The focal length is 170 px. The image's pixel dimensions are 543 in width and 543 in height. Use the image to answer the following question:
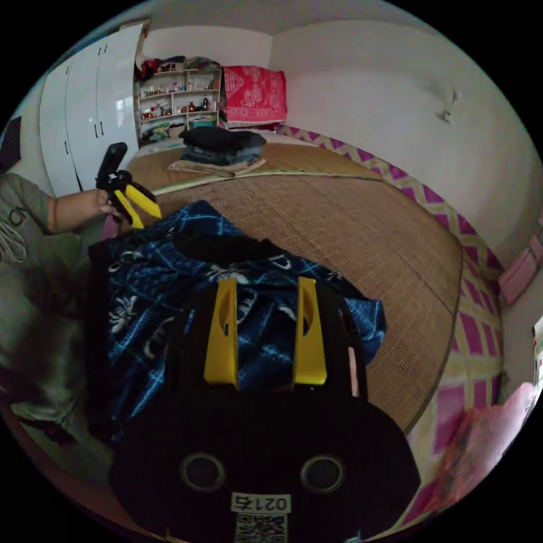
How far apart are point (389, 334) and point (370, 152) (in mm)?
2218

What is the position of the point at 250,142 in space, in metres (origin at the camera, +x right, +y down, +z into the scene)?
(-0.104, -0.650, 0.709)

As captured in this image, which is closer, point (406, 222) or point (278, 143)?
point (406, 222)

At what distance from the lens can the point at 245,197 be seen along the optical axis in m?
0.653

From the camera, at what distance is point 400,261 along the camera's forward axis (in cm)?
55.4

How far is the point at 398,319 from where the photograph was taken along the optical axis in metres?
0.379

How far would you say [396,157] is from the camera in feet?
4.368

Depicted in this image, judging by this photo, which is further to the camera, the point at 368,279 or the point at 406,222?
the point at 406,222

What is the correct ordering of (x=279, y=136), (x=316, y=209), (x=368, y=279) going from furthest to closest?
(x=279, y=136) > (x=316, y=209) > (x=368, y=279)

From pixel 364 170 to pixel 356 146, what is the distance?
21.79 inches

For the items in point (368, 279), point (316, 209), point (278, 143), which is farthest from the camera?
point (278, 143)

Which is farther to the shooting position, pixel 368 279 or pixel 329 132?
pixel 329 132

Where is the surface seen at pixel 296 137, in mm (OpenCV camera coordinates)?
(440, -2331, 2396)

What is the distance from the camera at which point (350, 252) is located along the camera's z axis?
0.525 meters

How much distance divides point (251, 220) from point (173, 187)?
0.495m

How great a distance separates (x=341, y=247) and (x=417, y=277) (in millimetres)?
352

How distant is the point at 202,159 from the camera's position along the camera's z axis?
0.762m

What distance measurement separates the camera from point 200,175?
2.569 feet

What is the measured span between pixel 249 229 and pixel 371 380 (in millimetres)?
516

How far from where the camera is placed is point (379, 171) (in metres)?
1.578

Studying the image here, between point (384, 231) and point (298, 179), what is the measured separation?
547mm

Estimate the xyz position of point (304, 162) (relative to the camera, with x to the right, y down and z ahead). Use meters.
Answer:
(0.268, -0.894, 1.209)

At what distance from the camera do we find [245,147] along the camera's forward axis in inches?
27.67
